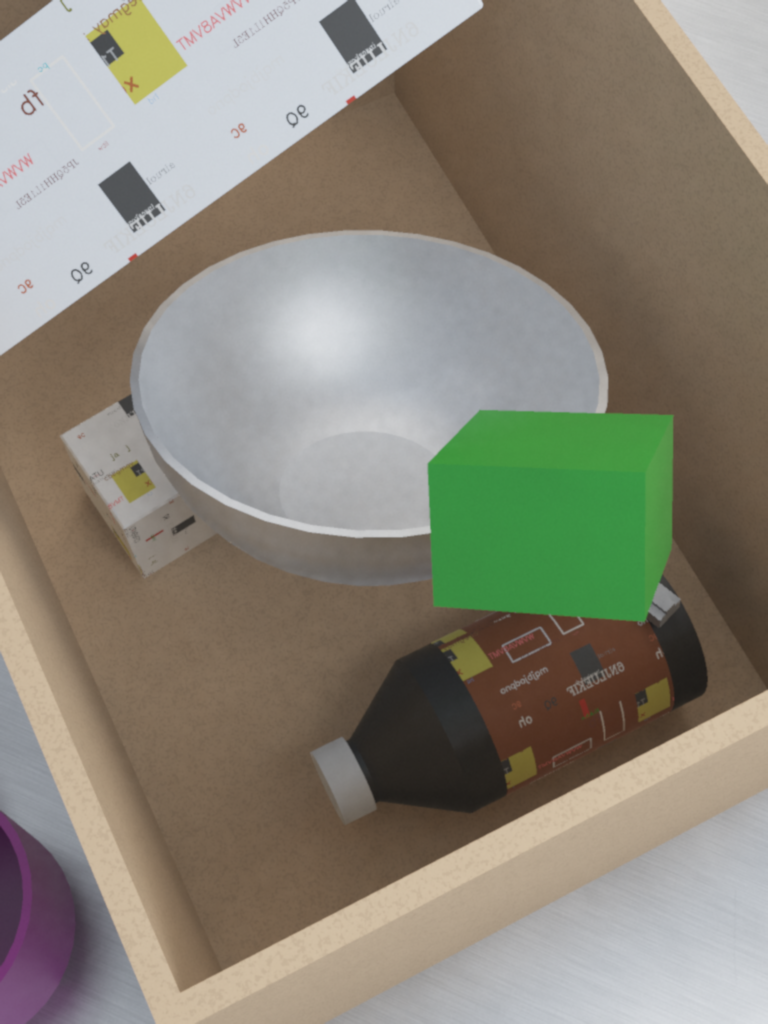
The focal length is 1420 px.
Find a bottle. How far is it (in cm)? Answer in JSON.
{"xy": [508, 707], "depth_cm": 51.4}
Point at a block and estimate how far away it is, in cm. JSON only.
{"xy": [552, 513], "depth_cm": 37.6}
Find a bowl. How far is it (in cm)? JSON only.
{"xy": [346, 390], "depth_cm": 56.9}
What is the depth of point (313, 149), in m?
0.685
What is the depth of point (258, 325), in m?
0.555
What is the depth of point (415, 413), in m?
0.566
